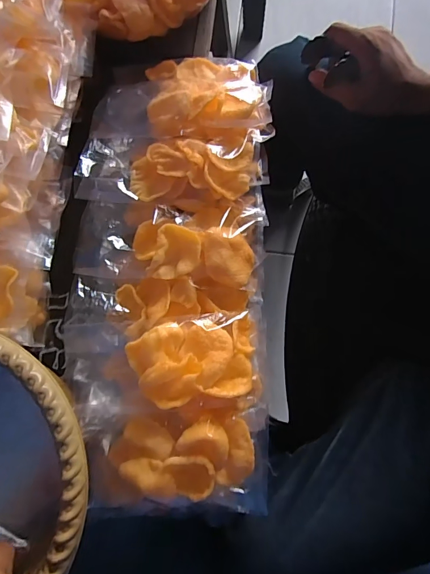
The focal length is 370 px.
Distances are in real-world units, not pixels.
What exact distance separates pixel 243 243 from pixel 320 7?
95.3 cm

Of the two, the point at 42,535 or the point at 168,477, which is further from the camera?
the point at 42,535

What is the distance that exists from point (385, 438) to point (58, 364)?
0.376 metres

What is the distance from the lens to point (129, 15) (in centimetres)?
41.6

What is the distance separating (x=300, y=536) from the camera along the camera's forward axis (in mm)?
389

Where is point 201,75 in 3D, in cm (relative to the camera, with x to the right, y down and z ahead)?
(-1.8, -26.8, 43.9)

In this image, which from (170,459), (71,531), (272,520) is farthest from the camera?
(272,520)

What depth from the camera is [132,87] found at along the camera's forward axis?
0.425m

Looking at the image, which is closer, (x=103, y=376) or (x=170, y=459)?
(x=170, y=459)

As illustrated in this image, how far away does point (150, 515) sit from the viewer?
0.410 m

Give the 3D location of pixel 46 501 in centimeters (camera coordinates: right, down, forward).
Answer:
(-17.9, 22.0, 41.8)

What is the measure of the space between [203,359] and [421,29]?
3.817 feet

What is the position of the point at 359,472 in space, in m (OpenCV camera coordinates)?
(0.149, 0.185, 0.405)

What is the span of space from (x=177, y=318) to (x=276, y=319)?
0.517 metres

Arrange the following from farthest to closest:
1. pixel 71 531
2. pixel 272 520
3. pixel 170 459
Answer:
pixel 272 520, pixel 170 459, pixel 71 531

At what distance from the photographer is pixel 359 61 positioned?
1.226 feet

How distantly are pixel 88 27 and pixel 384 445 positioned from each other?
58.5cm

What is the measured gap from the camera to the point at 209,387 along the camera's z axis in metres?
0.363

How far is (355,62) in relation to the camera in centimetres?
37.6

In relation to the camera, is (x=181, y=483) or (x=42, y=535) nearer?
(x=181, y=483)

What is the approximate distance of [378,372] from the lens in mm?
460

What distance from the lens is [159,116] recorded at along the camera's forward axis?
15.67 inches

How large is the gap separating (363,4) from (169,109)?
929 millimetres
